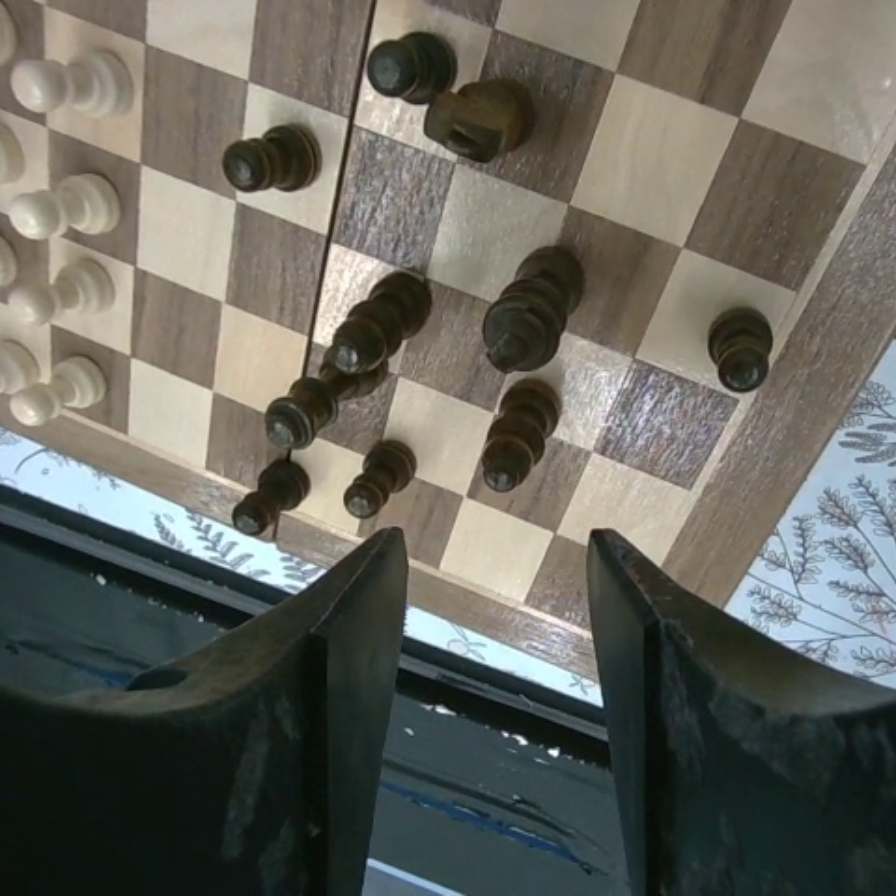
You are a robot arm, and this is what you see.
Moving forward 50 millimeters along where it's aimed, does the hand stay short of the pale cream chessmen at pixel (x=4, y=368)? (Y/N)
Y

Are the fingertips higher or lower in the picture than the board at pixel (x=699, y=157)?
lower

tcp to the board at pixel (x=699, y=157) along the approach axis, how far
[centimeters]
7.9 centimeters

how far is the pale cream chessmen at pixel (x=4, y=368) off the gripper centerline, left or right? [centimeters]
left 16.0 centimeters

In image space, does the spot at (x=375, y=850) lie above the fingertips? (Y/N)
N

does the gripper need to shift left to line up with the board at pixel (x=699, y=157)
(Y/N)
N

